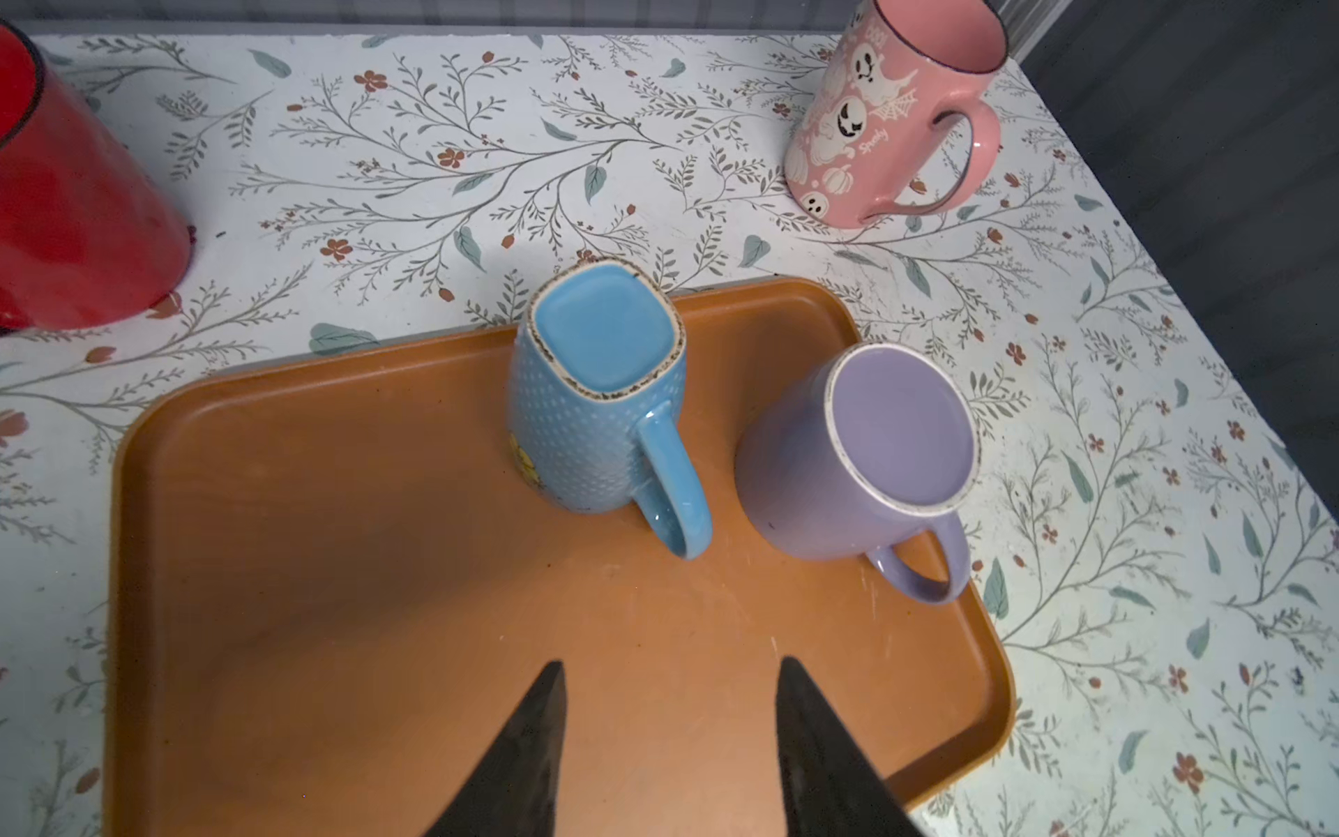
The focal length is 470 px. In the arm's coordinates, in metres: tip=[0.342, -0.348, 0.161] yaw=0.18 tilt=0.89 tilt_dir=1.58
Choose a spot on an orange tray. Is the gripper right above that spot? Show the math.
Orange tray: pixel (351, 582)
Going straight down, the gripper lands at: (604, 661)
Error right in the image: about -0.114 m
Error up in the image: about 0.032 m
Image right, in the arm's axes = (cos(yaw), sin(yaw)) = (cos(0.18), sin(0.18)) = (0.984, 0.179)
Image up, in the arm's axes = (-sin(yaw), cos(yaw)) = (-0.179, 0.984)
Move = error right * image right + error up * image up = -0.114 * (0.984, 0.179) + 0.032 * (-0.179, 0.984) = (-0.118, 0.011) m
New position = tip + move = (0.342, -0.348) + (-0.118, 0.011) = (0.224, -0.337) m
Distance to move = sqrt((-0.118)^2 + 0.011^2) = 0.119 m
Lined up (within 0.02 m)? 0.119 >= 0.02, so no
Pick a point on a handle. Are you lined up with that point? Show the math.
Handle: pixel (671, 498)
Going straight down, the gripper lands at: (604, 661)
Error right in the image: about 0.017 m
Error up in the image: about 0.056 m
Image right, in the arm's axes = (cos(yaw), sin(yaw)) = (cos(0.18), sin(0.18)) = (0.984, 0.179)
Image up, in the arm's axes = (-sin(yaw), cos(yaw)) = (-0.179, 0.984)
Move = error right * image right + error up * image up = 0.017 * (0.984, 0.179) + 0.056 * (-0.179, 0.984) = (0.007, 0.058) m
New position = tip + move = (0.342, -0.348) + (0.007, 0.058) = (0.349, -0.290) m
Distance to move = sqrt(0.007^2 + 0.058^2) = 0.058 m
Lined up (within 0.02 m)? 0.058 >= 0.02, so no
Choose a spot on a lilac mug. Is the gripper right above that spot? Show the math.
Lilac mug: pixel (858, 460)
Going straight down, the gripper lands at: (604, 661)
Error right in the image: about 0.089 m
Error up in the image: about 0.069 m
Image right, in the arm's axes = (cos(yaw), sin(yaw)) = (cos(0.18), sin(0.18)) = (0.984, 0.179)
Image up, in the arm's axes = (-sin(yaw), cos(yaw)) = (-0.179, 0.984)
Move = error right * image right + error up * image up = 0.089 * (0.984, 0.179) + 0.069 * (-0.179, 0.984) = (0.075, 0.084) m
New position = tip + move = (0.342, -0.348) + (0.075, 0.084) = (0.417, -0.264) m
Distance to move = sqrt(0.075^2 + 0.084^2) = 0.113 m
Lined up (within 0.02 m)? 0.113 >= 0.02, so no
